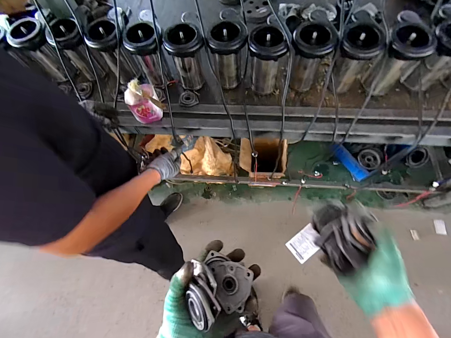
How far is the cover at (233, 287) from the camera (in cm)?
34.4
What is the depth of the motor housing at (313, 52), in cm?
71.4
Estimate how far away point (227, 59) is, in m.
0.693
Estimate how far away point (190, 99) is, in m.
0.795
